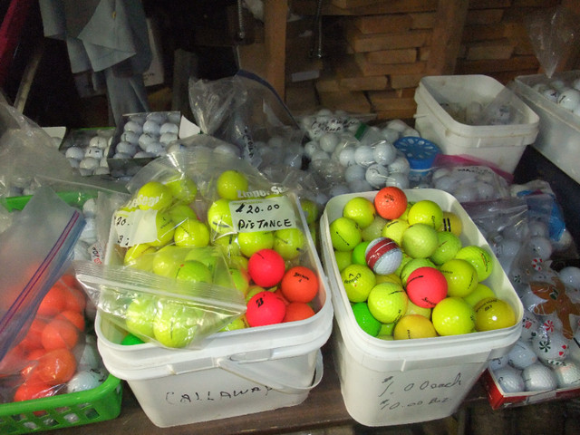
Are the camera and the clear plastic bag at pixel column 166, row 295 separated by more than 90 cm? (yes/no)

no

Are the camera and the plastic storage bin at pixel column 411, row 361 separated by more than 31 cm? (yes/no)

yes

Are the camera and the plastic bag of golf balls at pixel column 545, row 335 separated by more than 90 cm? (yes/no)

no

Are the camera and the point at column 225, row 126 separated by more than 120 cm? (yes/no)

no

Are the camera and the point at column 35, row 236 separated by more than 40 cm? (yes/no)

yes

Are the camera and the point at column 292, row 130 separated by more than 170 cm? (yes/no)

no

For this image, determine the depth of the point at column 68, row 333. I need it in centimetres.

The camera is 62 cm from the point at column 68, row 333.

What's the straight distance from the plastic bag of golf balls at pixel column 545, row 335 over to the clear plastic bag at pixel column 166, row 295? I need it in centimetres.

47 cm or so.

